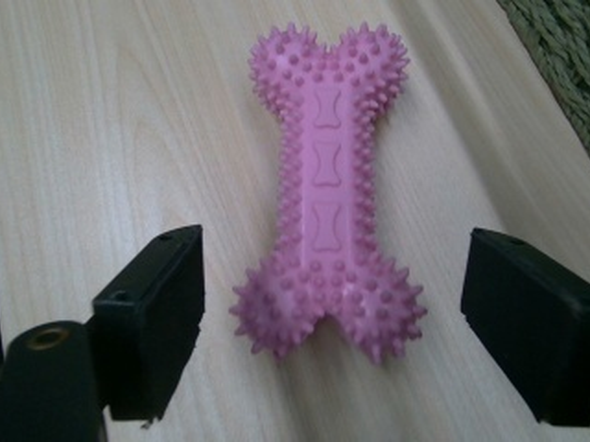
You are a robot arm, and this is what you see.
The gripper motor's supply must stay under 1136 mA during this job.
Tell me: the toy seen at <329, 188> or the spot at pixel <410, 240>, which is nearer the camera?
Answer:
toy seen at <329, 188>
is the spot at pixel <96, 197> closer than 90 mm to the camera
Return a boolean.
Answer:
False
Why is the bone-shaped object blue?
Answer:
It's pink, not blue.
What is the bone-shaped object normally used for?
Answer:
Dogs chewing and playing
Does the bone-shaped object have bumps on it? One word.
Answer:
Yes
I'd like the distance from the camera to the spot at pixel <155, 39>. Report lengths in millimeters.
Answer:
178
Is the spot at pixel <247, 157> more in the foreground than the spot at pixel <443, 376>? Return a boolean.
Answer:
False
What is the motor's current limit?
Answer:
1136 mA
